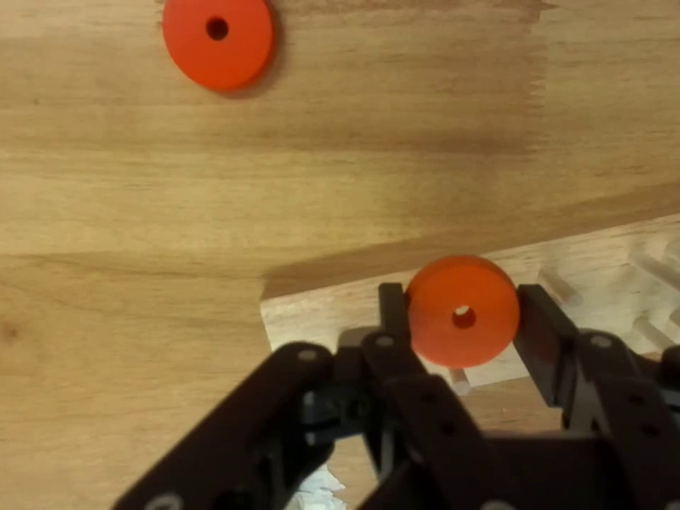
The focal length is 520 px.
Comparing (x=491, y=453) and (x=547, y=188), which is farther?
(x=547, y=188)

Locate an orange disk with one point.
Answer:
(462,339)

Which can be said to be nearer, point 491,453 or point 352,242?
point 491,453

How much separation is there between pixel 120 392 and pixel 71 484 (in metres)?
0.052

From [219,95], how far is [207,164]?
0.025m

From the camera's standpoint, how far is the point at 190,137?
0.189 metres

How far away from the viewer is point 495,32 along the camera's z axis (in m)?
0.176

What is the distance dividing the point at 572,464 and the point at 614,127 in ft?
0.459

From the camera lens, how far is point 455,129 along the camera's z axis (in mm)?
185

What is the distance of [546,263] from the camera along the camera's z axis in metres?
0.188

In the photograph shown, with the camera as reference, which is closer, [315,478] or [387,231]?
[387,231]

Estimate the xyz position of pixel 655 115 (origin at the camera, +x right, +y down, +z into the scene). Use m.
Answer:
(0.113, -0.050, 0.182)

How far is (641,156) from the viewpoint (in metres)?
0.186

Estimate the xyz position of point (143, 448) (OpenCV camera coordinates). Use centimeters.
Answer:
(-8.4, 8.3, 22.7)

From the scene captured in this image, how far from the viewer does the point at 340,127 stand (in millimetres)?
186

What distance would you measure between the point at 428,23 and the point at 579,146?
70mm

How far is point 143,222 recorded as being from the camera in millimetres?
198

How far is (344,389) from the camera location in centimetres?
11.7

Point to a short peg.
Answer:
(460,381)
